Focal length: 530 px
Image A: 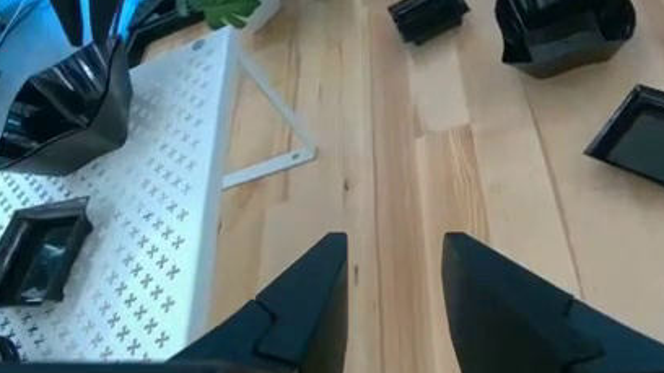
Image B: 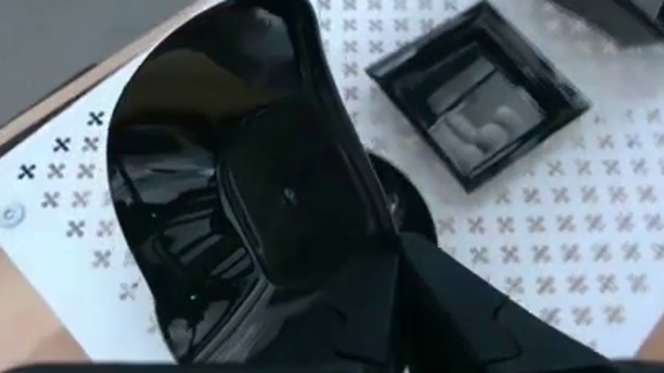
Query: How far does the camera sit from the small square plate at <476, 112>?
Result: 20.5 centimeters or so.
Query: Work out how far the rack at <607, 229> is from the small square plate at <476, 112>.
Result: Somewhere around 6.6 centimeters.
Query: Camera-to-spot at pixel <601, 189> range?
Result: Estimated at 20.0 centimeters.
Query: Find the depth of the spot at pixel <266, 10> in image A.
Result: 58.1 centimeters, roughly.
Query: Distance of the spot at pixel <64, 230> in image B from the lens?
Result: Depth: 19.5 centimeters.
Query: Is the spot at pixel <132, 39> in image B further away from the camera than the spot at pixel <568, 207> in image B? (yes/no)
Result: yes
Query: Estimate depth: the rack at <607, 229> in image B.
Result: It's 19.5 centimeters away.
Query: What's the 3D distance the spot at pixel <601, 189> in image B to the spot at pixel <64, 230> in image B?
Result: About 20.2 centimeters apart.
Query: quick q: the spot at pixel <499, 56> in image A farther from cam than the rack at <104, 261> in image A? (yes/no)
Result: yes
